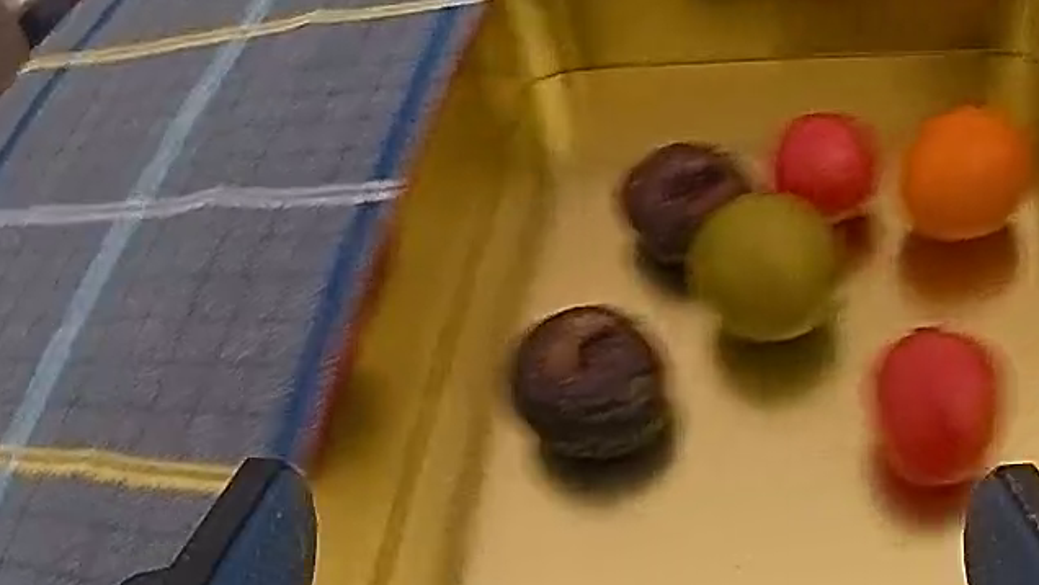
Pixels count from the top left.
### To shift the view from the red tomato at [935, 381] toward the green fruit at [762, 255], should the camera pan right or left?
left

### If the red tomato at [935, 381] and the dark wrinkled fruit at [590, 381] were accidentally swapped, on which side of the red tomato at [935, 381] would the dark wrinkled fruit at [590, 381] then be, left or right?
right

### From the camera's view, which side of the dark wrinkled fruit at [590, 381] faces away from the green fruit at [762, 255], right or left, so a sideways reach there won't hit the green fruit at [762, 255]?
left

